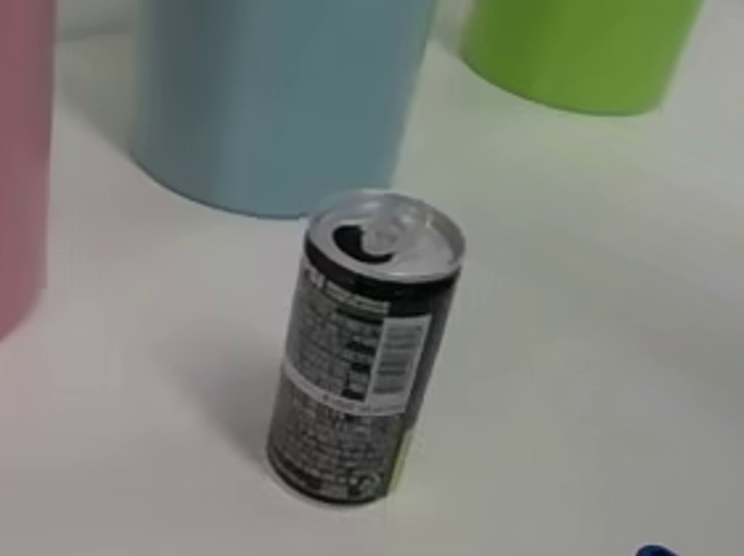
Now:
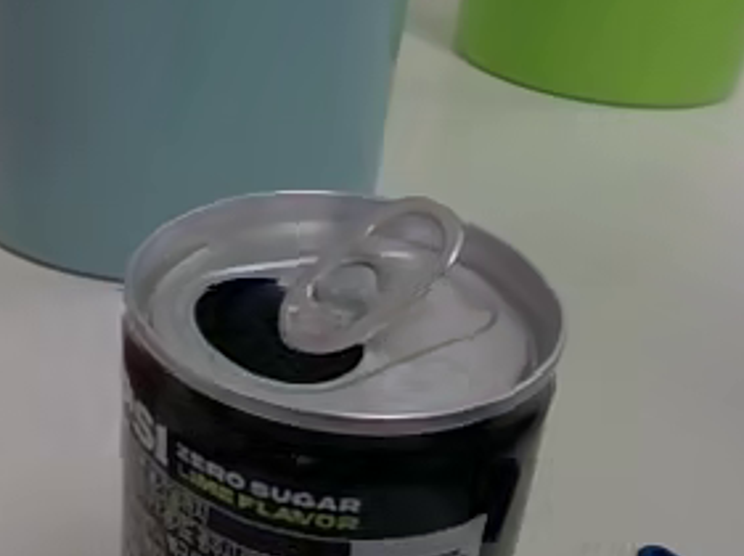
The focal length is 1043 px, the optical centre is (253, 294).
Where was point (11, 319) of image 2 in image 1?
[179, 231]
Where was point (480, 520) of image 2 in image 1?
[428, 316]
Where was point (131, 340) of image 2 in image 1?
[310, 242]
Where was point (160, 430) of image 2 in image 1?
[320, 275]
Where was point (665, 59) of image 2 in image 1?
[610, 81]
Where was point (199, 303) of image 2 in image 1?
[334, 232]
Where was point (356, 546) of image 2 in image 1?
[385, 320]
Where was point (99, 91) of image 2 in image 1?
[243, 102]
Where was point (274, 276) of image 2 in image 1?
[360, 225]
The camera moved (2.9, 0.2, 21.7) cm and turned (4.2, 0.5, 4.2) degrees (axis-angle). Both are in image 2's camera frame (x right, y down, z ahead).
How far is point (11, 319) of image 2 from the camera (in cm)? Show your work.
Same point in image 1: (179, 231)
Lens distortion: small
Without the rotation = (179, 231) rotated by (-4.2, -0.5, -4.2) degrees = (168, 313)
Shift in x = 168 - 11 = 157 px
Pixels from centre = 168 - 253 = -85 px
Depth = (focal length * move right - pixels from centre * move ahead) / shift = (1043 * 2.9 - (-85) * 21.7) / 157 = (3024.7 - (-1844.5)) / 157 = 4869.2 / 157 = 31.0 cm
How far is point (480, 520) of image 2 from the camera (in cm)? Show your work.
Same point in image 1: (428, 316)
Lens distortion: small
Without the rotation = (428, 316) rotated by (-4.2, -0.5, -4.2) degrees = (423, 380)
Shift in y = 380 - 520 = -140 px
Pixels from centre = 380 - 294 = 86 px
Depth = (focal length * move down - pixels from centre * move ahead) / shift = (1043 * 0.2 - 86 * 21.7) / (-140) = (208.6 - 1866.2) / (-140) = -1657.6 / (-140) = 11.8 cm
